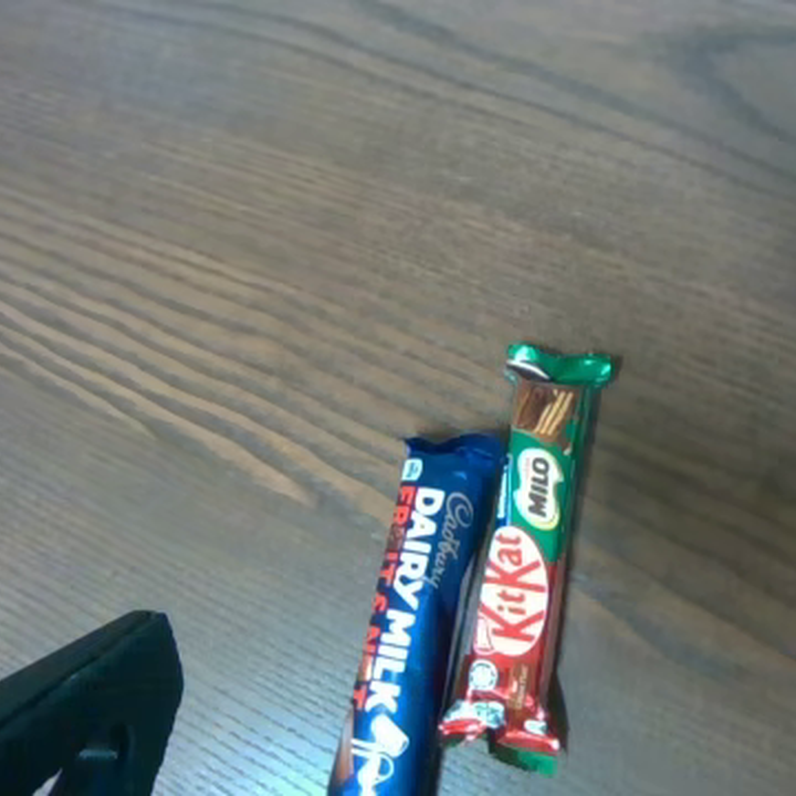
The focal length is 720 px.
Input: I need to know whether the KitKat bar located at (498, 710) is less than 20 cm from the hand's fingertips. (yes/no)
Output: yes
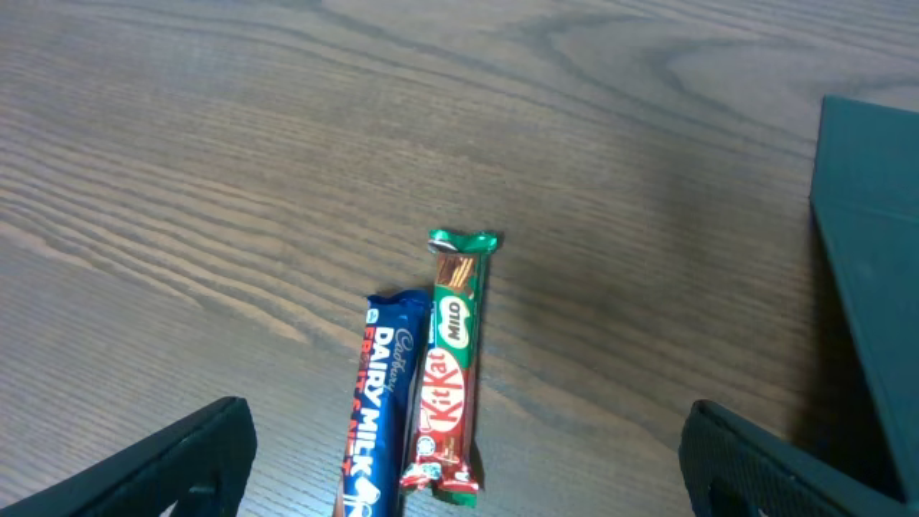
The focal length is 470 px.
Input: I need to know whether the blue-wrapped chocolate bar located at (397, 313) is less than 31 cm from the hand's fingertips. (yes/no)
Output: yes
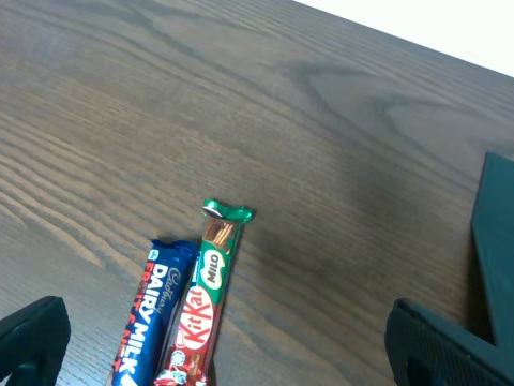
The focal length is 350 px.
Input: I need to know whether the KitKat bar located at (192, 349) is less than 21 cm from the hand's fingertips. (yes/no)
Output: yes
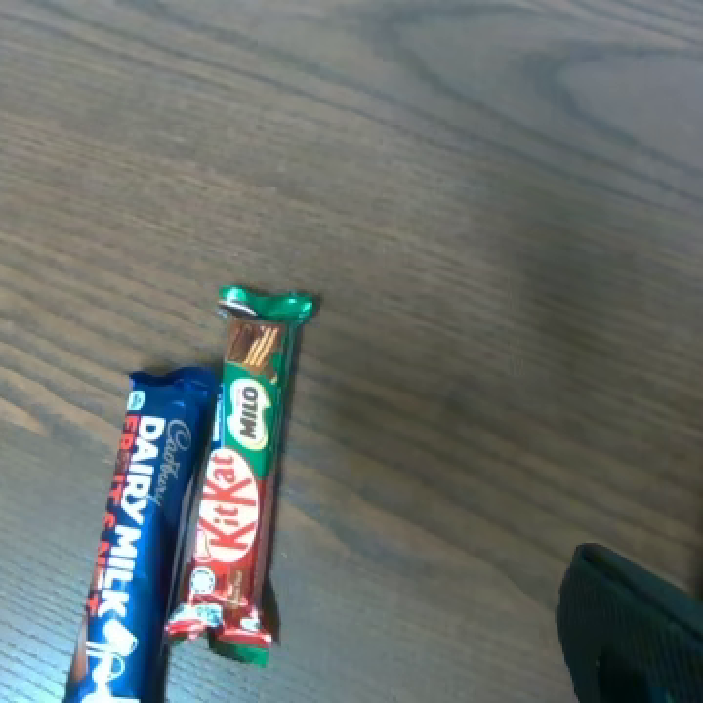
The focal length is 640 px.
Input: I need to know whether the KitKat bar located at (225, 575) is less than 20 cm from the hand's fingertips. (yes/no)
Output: yes
